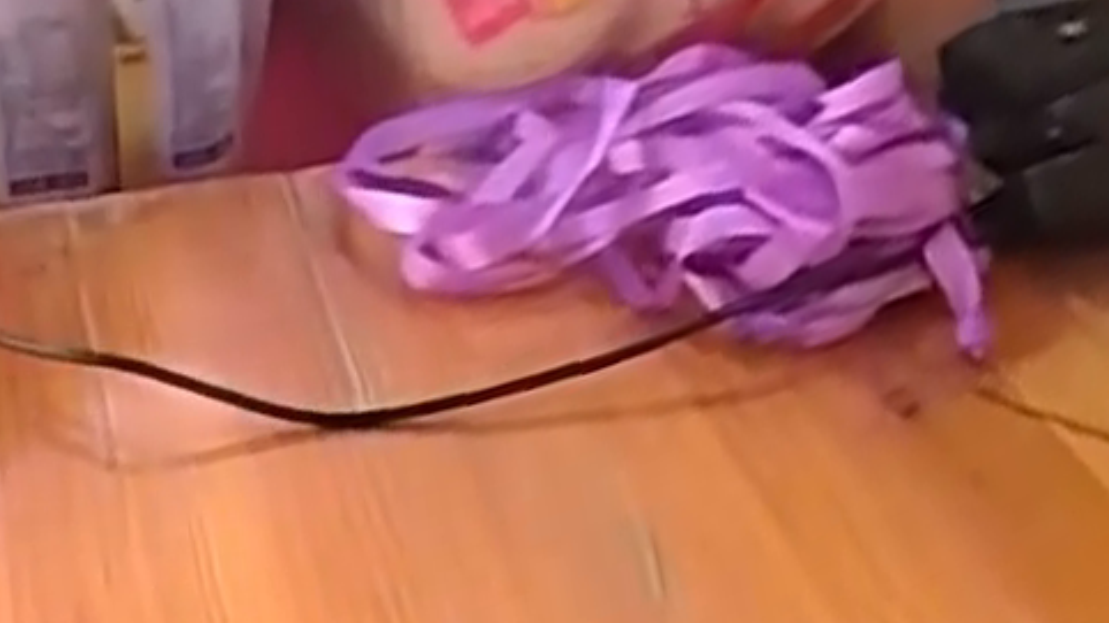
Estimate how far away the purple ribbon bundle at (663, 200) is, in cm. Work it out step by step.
Edges: (339, 192), (982, 253)
Real size ≈ 18.4 cm
Size in pixels = √((982 − 339)² + (253 − 192)²) = 646 px
Focal length ≈ 1650 px
Depth = focal length × real size / size in pixels = 1650 × 18.4 / 646 = 47.0 cm
